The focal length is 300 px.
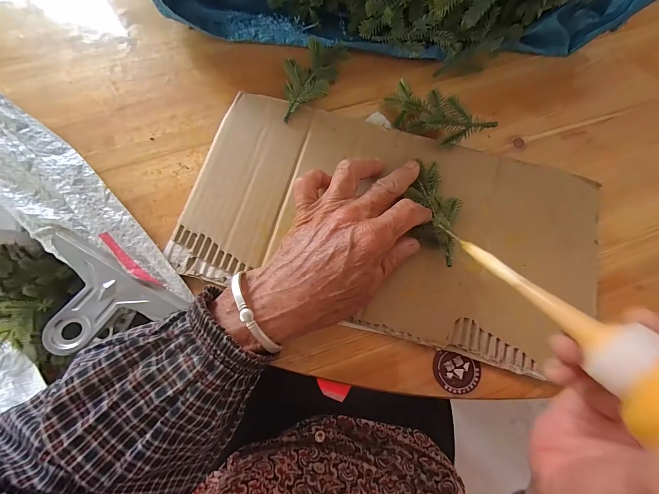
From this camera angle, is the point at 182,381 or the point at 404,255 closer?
the point at 182,381

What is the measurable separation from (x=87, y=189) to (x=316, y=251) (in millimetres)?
196

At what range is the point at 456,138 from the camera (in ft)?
0.85

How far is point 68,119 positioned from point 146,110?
65mm

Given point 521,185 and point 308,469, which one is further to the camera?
point 308,469

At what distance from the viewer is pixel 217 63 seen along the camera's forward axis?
0.29 m

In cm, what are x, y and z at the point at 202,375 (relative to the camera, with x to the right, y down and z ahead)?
(-7.1, 7.1, 16.7)

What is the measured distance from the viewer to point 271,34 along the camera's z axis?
0.29 m

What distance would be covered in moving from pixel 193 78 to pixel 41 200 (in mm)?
165

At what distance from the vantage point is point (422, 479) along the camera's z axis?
1.161 ft

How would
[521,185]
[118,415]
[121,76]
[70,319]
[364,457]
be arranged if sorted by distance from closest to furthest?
[118,415]
[70,319]
[521,185]
[121,76]
[364,457]

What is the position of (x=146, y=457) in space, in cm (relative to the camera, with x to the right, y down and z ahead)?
(-9.9, 11.4, 16.1)

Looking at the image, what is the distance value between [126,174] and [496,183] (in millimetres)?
311

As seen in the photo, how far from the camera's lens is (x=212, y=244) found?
0.23m

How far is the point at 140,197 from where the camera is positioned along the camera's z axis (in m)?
0.25

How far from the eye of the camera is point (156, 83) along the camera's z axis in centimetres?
28.0

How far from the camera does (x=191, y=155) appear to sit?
262 mm

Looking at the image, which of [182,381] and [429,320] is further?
[429,320]

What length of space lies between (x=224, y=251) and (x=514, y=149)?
0.27 meters

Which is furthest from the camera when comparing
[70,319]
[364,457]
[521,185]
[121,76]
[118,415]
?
[364,457]

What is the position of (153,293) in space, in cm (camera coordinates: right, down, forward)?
(-13.4, 3.5, 22.7)

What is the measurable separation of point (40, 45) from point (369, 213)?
355 mm

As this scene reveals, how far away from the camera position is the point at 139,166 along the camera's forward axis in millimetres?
257
